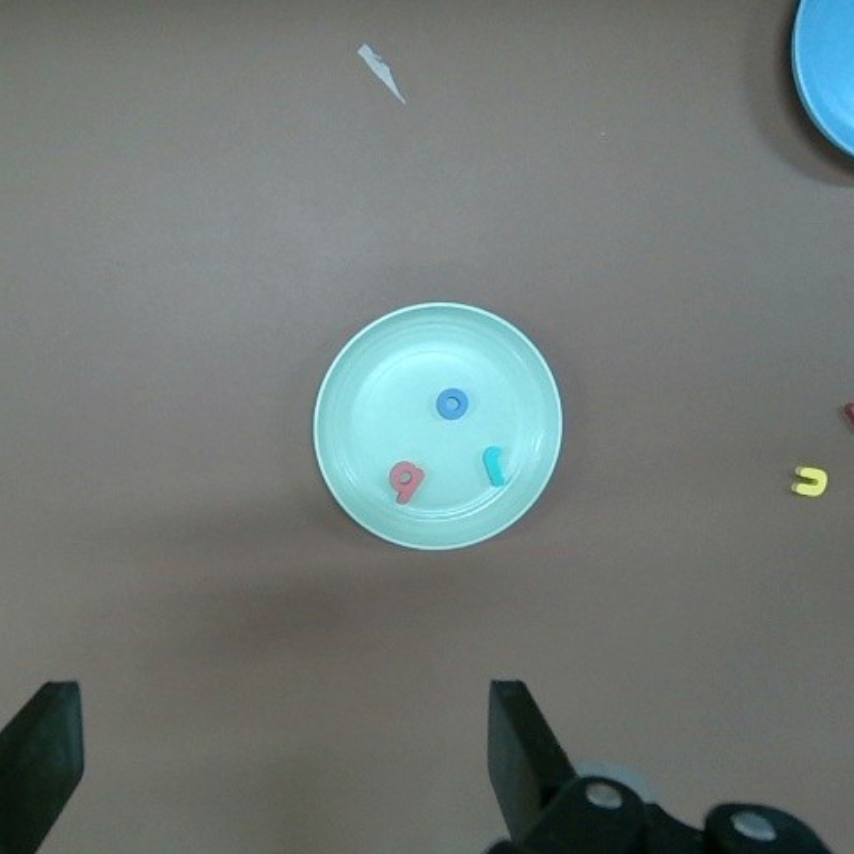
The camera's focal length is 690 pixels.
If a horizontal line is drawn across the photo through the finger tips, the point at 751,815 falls below it.
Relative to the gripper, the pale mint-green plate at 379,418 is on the right.
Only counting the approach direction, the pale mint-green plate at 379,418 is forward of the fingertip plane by 0.41 m.
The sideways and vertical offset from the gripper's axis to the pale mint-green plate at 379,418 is 0.05 m to the right and 0.04 m up.
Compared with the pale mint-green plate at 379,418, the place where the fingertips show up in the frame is lower.
